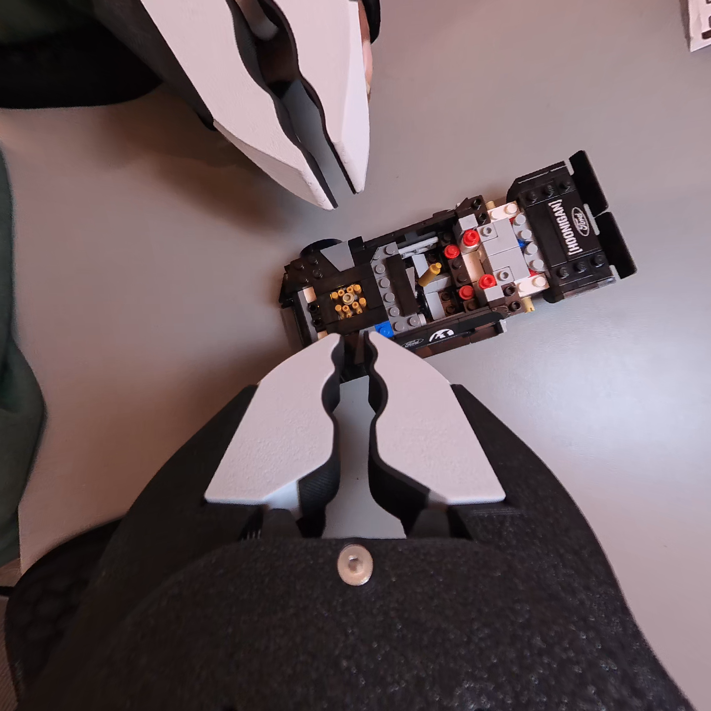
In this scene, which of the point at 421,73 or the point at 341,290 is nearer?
the point at 341,290

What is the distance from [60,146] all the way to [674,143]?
15.76 inches

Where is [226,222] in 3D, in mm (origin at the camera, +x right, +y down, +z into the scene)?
(-86, -88, 198)

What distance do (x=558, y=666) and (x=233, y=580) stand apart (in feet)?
0.155

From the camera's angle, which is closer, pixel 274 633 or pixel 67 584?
pixel 274 633

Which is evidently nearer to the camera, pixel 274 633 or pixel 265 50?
pixel 274 633

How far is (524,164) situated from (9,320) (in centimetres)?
35.7

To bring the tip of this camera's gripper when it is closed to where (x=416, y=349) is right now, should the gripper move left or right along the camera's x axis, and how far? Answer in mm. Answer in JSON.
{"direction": "right", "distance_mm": 34}

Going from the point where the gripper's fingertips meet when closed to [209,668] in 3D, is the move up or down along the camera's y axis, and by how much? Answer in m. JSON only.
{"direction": "down", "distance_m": 0.050}

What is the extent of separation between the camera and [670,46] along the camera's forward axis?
0.549 feet

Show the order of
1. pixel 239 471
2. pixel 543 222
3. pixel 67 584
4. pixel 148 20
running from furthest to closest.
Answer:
pixel 67 584, pixel 543 222, pixel 148 20, pixel 239 471

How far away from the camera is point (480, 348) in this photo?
0.170 m

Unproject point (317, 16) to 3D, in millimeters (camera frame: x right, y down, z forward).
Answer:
(-13, -115, 101)

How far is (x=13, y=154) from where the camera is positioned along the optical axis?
0.227m

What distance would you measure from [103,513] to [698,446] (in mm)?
346

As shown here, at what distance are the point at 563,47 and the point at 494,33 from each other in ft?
0.135

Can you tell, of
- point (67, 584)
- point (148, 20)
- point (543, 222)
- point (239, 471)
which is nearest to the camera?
point (239, 471)

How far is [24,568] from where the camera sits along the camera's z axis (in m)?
0.198

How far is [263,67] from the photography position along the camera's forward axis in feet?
0.516

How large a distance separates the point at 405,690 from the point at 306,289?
151 millimetres

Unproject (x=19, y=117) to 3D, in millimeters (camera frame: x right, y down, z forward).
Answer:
(-257, -182, 229)

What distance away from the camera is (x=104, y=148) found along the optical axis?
0.216m

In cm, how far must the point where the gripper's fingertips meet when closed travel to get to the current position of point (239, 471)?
8.7

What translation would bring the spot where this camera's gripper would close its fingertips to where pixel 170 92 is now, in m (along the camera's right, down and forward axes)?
(-0.131, -0.178, 0.067)

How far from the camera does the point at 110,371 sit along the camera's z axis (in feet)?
0.662

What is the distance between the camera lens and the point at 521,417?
164 mm

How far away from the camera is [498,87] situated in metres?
0.179
